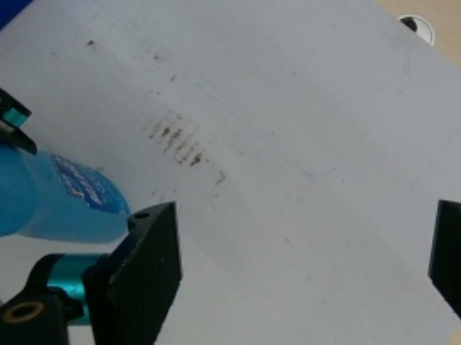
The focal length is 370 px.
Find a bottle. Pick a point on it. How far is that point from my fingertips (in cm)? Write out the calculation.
Where the fingertips would meet: pixel (296, 222), depth ≈ 11.2 cm
Bottle: pixel (9, 191), depth ≈ 21.4 cm
Forward = object depth − fingertip depth = 21.4 − 11.2 = 10.2 cm
Right of the fingertips ≈ -16.0 cm
Down from the fingertips ≈ -1.3 cm
Straight-line distance = √(forward² + right² + down²) = √(10.2² + (-16.0)² + (-1.3)²) = 19.0 cm
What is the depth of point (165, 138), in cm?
38.9
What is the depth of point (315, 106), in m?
0.393
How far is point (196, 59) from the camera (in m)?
0.401
